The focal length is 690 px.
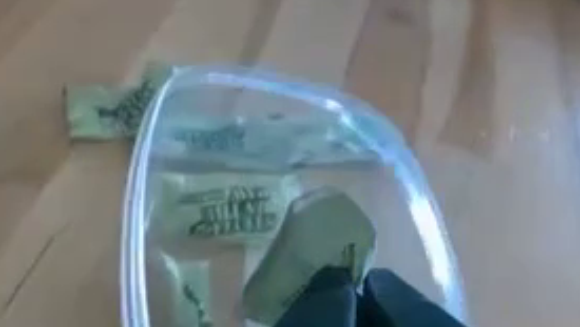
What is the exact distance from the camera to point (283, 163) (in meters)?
0.28

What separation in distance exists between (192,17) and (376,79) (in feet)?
0.32

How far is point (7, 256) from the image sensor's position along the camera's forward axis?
213 mm

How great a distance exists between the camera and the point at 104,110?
0.27 metres

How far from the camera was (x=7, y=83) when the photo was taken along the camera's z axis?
262 millimetres

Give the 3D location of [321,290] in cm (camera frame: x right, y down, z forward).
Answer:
(0.4, 1.8, 9.5)

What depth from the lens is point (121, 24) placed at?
0.31 meters

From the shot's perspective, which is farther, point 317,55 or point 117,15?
point 317,55

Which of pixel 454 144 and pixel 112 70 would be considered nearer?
pixel 112 70

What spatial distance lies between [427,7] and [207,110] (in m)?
0.21

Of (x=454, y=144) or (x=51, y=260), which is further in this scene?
(x=454, y=144)

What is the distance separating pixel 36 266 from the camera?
214mm

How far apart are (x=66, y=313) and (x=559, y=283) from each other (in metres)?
0.21

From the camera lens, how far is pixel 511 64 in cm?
43.3

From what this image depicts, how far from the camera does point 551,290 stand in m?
0.30

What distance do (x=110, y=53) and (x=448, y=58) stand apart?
202 millimetres

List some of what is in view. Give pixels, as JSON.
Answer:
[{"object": "bin", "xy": [144, 268]}]

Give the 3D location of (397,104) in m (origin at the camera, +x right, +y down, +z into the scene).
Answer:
(0.055, -0.030, 0.352)
